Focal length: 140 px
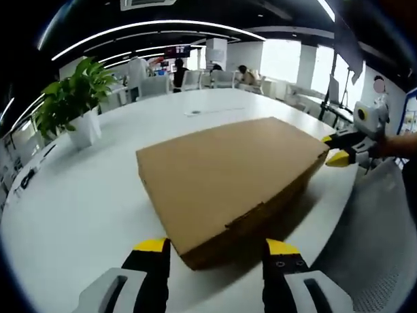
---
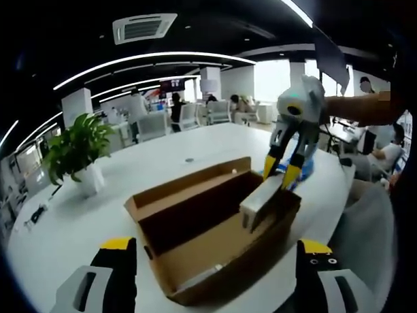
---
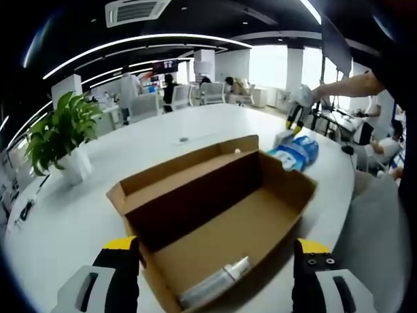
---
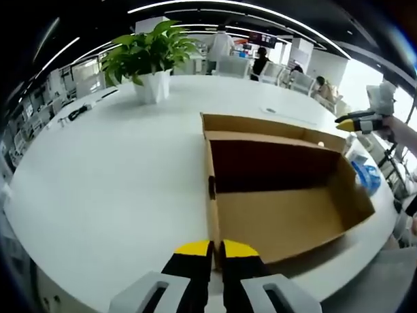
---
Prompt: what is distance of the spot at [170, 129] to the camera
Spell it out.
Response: three hundred seventy-five millimetres

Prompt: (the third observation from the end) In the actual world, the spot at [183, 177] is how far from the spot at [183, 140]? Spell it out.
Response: five hundred thirty-seven millimetres

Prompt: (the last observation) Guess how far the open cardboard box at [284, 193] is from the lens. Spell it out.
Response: two hundred twenty-two millimetres

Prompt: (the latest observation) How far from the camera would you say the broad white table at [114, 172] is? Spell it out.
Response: two hundred fifty-seven millimetres

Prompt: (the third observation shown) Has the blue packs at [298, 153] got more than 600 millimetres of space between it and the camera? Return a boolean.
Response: false

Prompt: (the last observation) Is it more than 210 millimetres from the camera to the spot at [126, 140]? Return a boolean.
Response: true

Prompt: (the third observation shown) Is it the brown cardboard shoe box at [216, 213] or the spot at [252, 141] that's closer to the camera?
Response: the brown cardboard shoe box at [216, 213]

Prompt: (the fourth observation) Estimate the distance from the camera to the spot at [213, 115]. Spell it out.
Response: three hundred thirty-one millimetres

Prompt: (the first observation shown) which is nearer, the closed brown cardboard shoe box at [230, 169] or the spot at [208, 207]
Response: the spot at [208, 207]

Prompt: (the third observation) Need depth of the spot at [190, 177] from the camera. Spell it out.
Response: two hundred forty-two millimetres

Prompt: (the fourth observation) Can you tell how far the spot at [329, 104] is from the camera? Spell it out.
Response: two thousand one hundred ninety-three millimetres

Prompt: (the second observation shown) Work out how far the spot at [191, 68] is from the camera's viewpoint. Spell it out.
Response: five thousand eight hundred nine millimetres

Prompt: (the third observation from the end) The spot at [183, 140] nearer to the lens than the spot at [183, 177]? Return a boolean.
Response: false

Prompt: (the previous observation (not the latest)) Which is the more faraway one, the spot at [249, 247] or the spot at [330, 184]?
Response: the spot at [330, 184]

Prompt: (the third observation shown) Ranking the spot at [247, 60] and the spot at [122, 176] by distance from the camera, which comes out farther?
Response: the spot at [247, 60]

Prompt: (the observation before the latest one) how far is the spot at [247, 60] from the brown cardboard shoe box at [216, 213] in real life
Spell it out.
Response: five thousand eight hundred twenty-eight millimetres

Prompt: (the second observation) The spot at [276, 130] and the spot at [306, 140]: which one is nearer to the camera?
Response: the spot at [306, 140]

